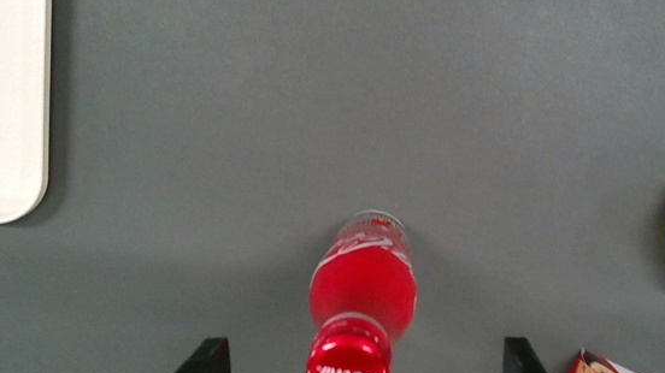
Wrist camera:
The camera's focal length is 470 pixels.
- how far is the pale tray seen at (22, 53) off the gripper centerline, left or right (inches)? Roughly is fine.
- 9 inches to the left
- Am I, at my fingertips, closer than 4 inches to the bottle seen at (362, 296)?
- yep
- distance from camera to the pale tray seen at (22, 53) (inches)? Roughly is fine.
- 12 inches
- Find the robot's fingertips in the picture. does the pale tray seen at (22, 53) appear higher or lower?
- higher
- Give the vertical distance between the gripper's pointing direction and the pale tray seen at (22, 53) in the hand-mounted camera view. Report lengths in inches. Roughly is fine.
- 5 inches up
